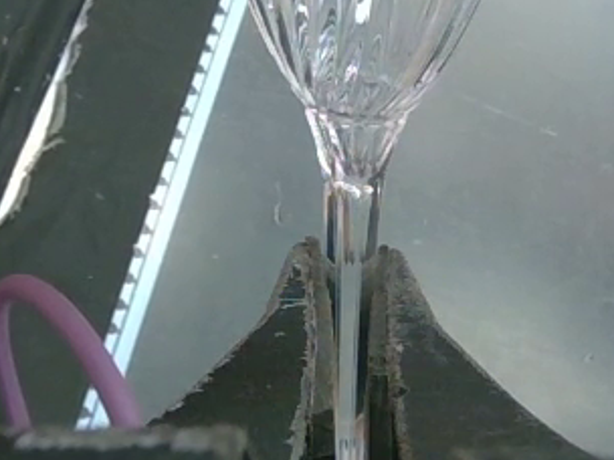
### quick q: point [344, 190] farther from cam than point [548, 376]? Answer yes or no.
no

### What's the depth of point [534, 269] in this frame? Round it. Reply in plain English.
Looking through the camera, point [534, 269] is about 19 in away.

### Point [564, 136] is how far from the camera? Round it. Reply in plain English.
The distance between the lens and point [564, 136] is 20 in.

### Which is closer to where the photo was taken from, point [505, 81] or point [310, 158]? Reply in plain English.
Between point [505, 81] and point [310, 158], the one more in the foreground is point [310, 158].

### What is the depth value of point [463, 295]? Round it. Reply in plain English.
Looking through the camera, point [463, 295] is about 18 in away.

